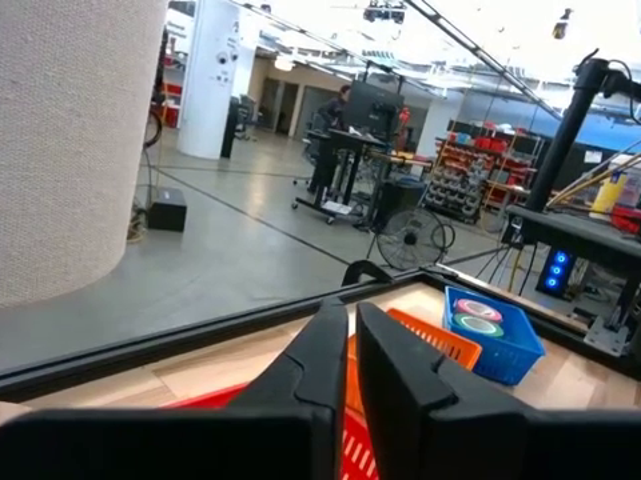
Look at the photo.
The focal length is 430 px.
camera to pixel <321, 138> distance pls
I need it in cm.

350.0 cm

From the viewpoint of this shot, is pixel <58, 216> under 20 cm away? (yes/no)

Yes

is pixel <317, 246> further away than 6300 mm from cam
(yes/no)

No

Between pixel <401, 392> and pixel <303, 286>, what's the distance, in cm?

235.1 cm

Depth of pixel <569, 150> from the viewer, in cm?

109.5 cm

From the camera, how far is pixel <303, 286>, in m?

2.406 m

